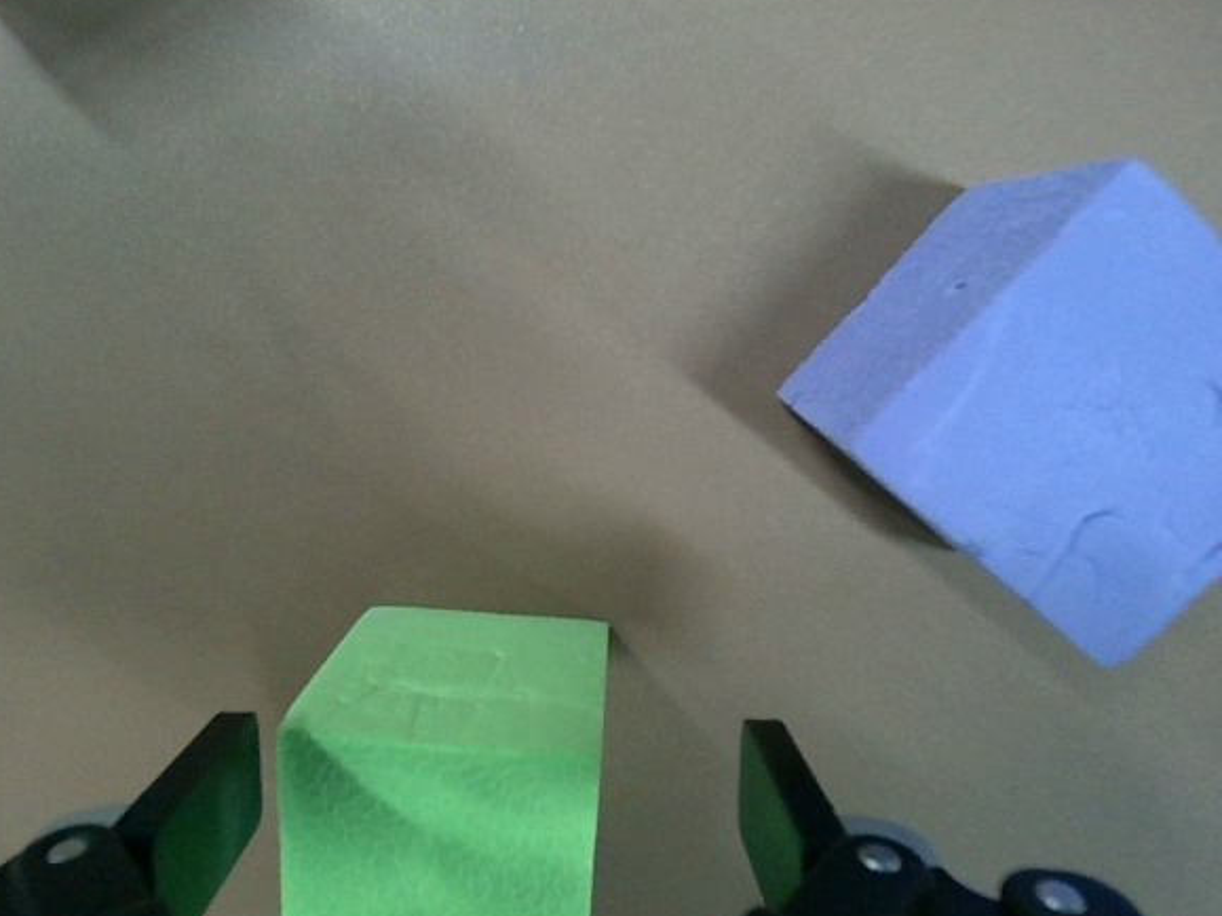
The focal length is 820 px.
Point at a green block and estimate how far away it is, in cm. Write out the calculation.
Position in the image: (442, 748)
Opposite edges: (279, 777), (598, 777)
Apparent span = 598 − 279 = 319 px
Physical span ≈ 5.6 cm
Distance from the camera = focal length × physical span ÷ apparent span = 820 × 5.6 ÷ 319 = 14.4 cm
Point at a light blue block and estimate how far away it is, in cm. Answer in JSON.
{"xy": [1022, 378], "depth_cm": 12.4}
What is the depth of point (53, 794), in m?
0.224
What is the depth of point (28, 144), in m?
0.187
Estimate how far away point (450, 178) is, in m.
0.181
